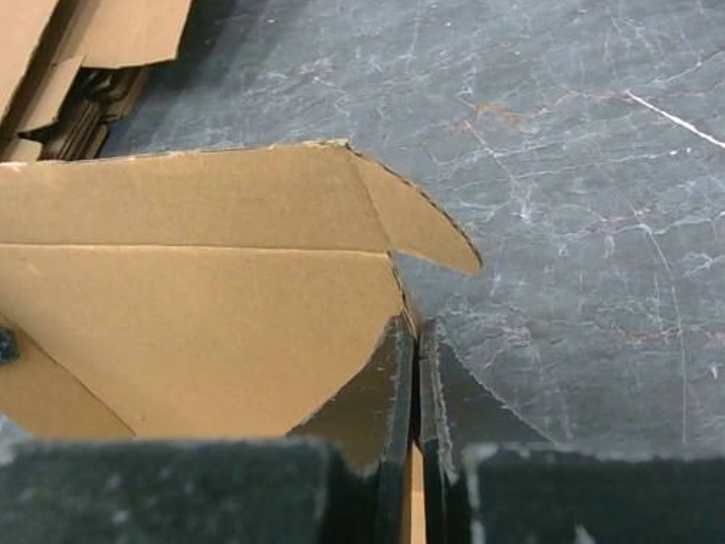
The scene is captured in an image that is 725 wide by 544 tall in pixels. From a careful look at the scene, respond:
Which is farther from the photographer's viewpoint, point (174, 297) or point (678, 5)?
point (678, 5)

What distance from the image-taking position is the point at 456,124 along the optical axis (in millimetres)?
355

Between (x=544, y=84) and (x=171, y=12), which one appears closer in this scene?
(x=544, y=84)

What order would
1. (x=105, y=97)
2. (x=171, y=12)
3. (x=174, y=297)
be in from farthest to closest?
(x=105, y=97), (x=171, y=12), (x=174, y=297)

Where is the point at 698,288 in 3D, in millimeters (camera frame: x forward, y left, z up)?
(249, -141, -7)

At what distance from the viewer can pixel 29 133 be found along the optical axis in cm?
45.5

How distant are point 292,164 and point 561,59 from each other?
265 mm

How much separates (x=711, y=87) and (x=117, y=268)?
284 millimetres

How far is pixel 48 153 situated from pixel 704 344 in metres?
0.43

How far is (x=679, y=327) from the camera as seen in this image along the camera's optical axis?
244 millimetres

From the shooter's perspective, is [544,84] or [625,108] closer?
[625,108]

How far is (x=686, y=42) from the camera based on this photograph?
1.036 ft

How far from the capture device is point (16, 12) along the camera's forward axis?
19.27 inches

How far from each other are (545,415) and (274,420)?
0.11 m

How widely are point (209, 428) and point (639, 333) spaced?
185 mm

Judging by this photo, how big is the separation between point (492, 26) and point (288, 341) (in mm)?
282

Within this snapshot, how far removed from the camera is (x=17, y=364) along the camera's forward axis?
268mm

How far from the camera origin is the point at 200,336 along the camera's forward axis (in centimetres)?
21.1

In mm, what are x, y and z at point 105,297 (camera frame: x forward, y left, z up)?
(217, 85, -8)

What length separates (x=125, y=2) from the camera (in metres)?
0.47

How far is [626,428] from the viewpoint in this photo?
234mm

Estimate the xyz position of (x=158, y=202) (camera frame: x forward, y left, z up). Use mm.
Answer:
(167, 52, 18)

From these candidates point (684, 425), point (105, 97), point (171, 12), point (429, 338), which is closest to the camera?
point (429, 338)
